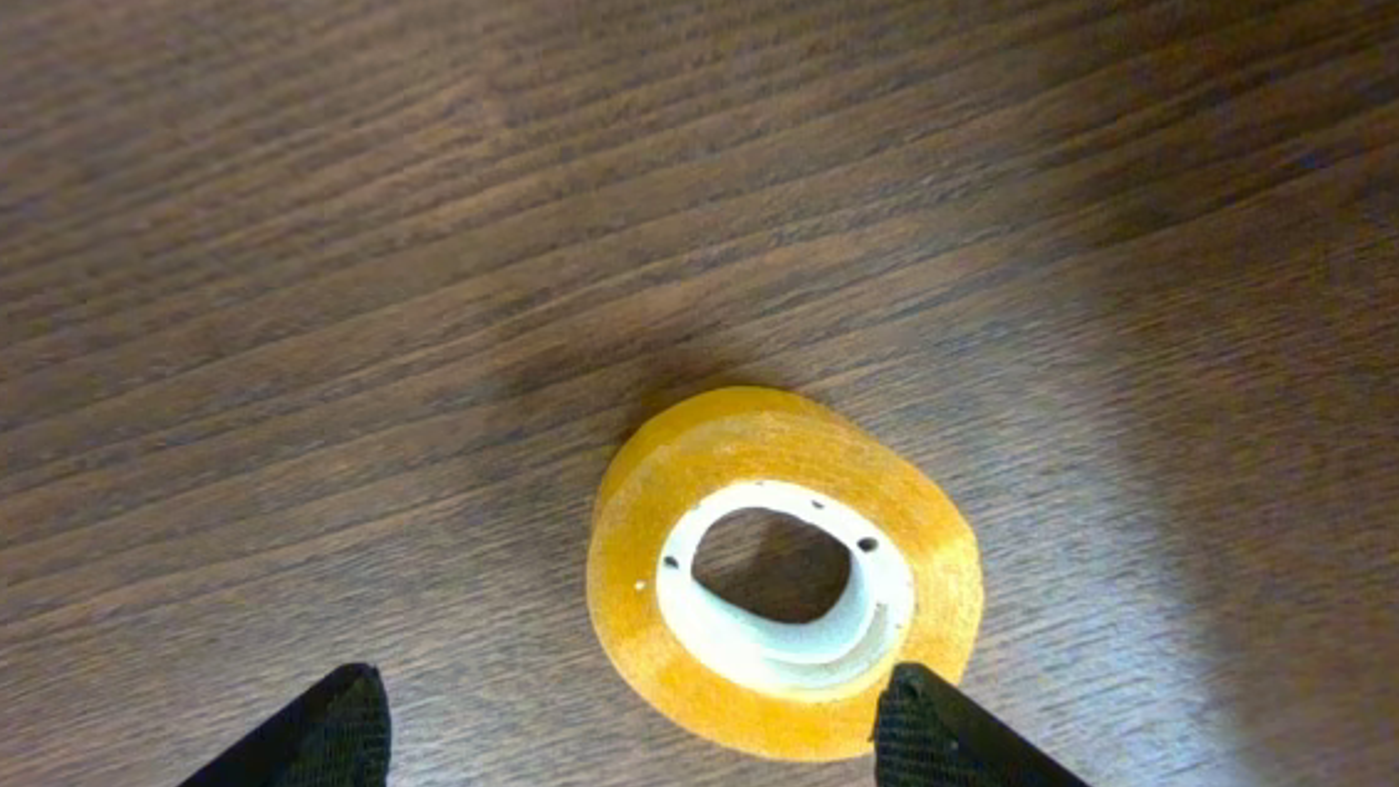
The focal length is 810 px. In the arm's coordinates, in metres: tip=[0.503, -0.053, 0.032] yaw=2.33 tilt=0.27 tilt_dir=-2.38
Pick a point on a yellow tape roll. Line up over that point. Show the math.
Yellow tape roll: at (771, 686)
Where the gripper would land: (636, 627)
Error right in the picture ~ 0.020 m
Error up in the picture ~ -0.011 m
Picture right, in the arm's axes = (cos(yaw), sin(yaw)) = (cos(2.33), sin(2.33)) = (-0.688, 0.725)
Picture up, in the arm's axes = (-sin(yaw), cos(yaw)) = (-0.725, -0.688)
Move = error right * picture right + error up * picture up = 0.020 * (-0.688, 0.725) + (-0.011) * (-0.725, -0.688) = (-0.006, 0.022) m
Target = tip + move = (0.503, -0.053) + (-0.006, 0.022) = (0.497, -0.031) m
Distance to move = sqrt((-0.006)**2 + 0.022**2) = 0.023 m
Lined up before the move (within 0.02 m)? 0.023 >= 0.02, so no
